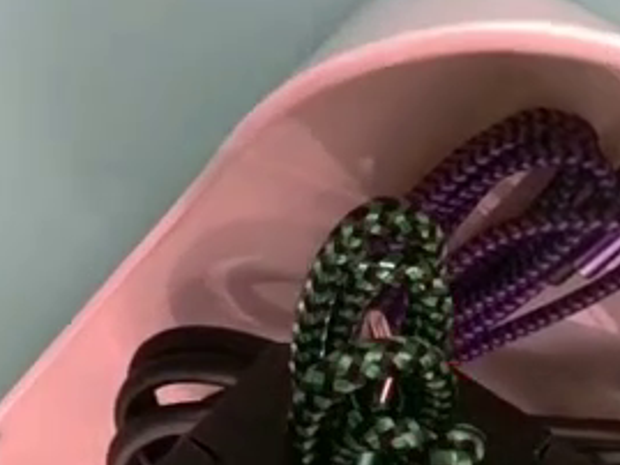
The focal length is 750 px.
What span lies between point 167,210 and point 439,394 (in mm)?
77

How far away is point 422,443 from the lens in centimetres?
8.1

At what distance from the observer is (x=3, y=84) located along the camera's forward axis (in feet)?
0.450

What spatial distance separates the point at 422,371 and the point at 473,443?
0.016 meters

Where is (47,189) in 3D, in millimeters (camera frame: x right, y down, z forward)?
(-52, -8, 147)

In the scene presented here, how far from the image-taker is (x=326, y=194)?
0.445ft

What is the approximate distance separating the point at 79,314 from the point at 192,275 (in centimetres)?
2.4

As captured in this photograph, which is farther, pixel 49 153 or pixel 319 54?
pixel 49 153

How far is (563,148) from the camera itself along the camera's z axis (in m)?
0.116

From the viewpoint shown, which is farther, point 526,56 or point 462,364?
point 462,364

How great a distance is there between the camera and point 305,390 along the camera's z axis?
8.9 centimetres

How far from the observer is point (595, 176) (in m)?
0.117

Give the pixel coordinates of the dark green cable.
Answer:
[367, 339]

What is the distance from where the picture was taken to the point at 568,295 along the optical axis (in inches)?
5.03

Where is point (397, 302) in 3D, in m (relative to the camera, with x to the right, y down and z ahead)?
(0.012, 0.009, 0.099)

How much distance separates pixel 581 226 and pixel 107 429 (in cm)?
11.7

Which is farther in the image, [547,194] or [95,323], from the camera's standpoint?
[95,323]

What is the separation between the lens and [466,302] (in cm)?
12.9
